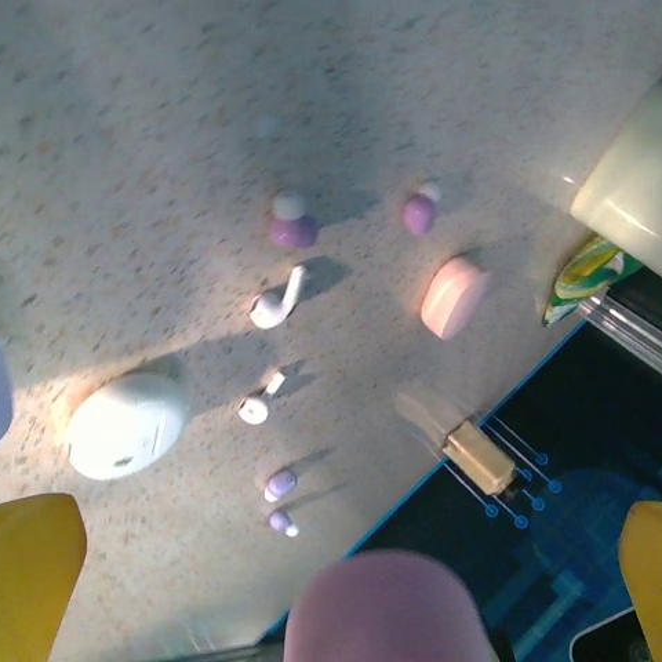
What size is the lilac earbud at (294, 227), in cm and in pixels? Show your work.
Real size ~ 2.2 cm
Edge pixels: (294, 192), (294, 247)
Apparent size = 247 - 192 = 55 px
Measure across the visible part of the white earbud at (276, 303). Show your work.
Real size ~ 2.9 cm
Edge pixels: (254, 321), (304, 282)
Apparent size = sqrt((304 - 254)**2 + (321 - 282)**2) = 63 px
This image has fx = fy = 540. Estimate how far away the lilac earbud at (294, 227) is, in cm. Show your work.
Distance from the camera = focal length * real size / apparent size = 540 * 2.2 / 55 = 21.6 cm
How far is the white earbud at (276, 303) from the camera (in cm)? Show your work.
Distance from the camera = focal length * real size / apparent size = 540 * 2.9 / 63 = 24.9 cm
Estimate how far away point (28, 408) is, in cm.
19.4
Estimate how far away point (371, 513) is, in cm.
67.1
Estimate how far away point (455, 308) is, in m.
0.35
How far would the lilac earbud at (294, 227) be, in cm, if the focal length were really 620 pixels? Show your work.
Distance from the camera = focal length * real size / apparent size = 620 * 2.2 / 55 = 24.8 cm
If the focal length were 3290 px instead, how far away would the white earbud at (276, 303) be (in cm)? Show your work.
Distance from the camera = focal length * real size / apparent size = 3290 * 2.9 / 63 = 151.4 cm
